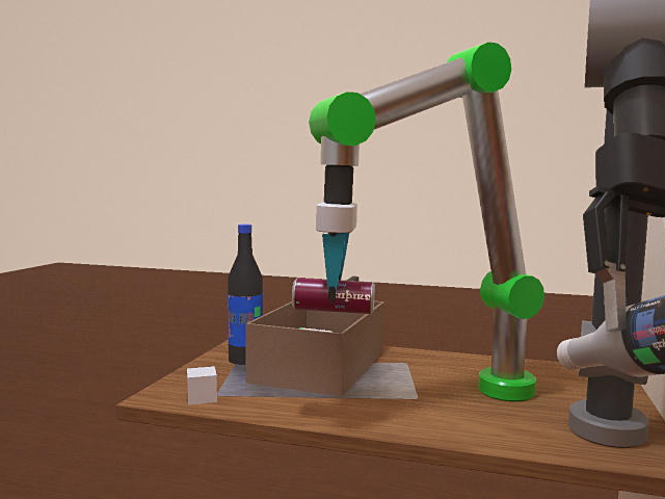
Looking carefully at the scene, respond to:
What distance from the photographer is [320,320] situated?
1.401 metres

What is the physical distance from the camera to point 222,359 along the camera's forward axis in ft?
4.263

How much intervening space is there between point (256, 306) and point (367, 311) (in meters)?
0.386

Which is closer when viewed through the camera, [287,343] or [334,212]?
[334,212]

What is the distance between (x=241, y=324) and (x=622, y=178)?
90.6 centimetres

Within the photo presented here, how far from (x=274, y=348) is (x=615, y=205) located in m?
0.750

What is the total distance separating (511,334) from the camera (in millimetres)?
1067

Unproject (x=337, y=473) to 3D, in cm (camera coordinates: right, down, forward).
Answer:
(1.6, 79.3, 204.9)

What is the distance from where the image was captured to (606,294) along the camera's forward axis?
47.9cm

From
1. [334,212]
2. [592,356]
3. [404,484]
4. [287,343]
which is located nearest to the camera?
[592,356]

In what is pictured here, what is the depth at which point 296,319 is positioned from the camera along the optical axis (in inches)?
53.42

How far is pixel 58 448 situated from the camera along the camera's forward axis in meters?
2.229

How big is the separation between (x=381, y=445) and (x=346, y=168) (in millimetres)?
438

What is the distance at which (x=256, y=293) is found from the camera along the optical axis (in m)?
1.251

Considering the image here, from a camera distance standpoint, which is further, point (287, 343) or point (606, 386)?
point (287, 343)

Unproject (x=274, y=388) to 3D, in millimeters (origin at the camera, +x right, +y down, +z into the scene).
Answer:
(-112, 268, 1122)

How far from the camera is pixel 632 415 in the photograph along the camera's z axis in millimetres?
919
